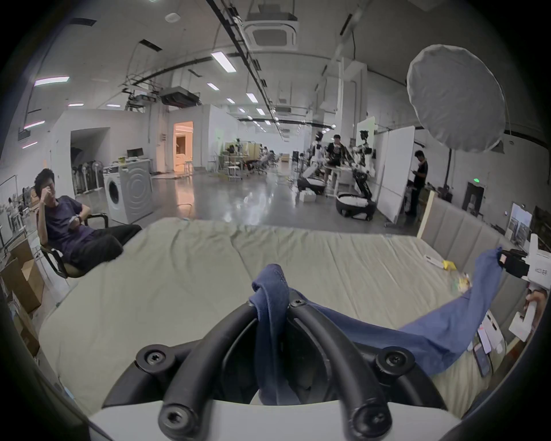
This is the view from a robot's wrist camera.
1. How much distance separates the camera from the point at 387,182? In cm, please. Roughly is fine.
About 278 centimetres
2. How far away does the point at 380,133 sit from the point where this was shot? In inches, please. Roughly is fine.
About 117 inches
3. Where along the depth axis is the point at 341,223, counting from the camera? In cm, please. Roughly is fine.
About 247 centimetres
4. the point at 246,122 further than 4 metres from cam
Yes
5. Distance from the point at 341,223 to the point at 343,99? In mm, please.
About 5082 millimetres
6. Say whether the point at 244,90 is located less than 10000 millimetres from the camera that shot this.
Yes
